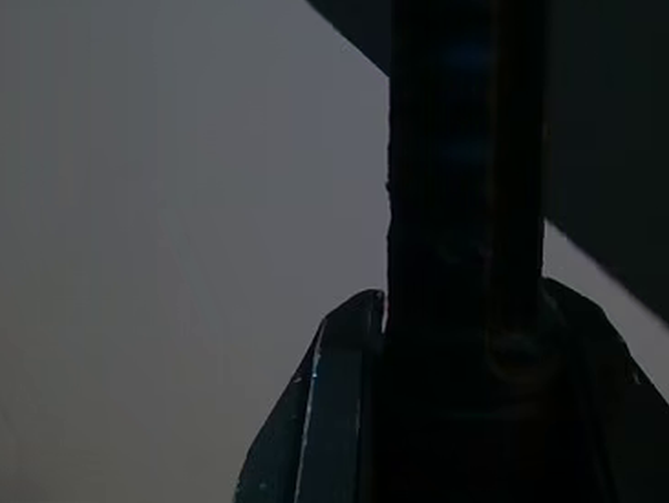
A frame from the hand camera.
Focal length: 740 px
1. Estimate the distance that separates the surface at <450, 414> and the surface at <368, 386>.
~0.9 cm
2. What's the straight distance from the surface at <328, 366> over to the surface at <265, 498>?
~1.6 cm
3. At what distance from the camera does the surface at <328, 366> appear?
~8.3 cm
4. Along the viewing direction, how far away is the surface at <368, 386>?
~8.0 cm
